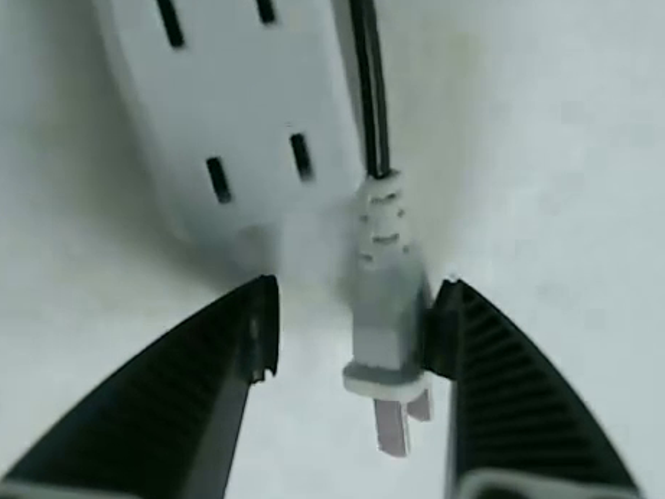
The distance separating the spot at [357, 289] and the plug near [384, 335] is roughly 1.0cm.
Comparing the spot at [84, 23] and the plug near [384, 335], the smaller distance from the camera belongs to the spot at [84, 23].
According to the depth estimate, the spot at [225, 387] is 10.5cm from the camera.
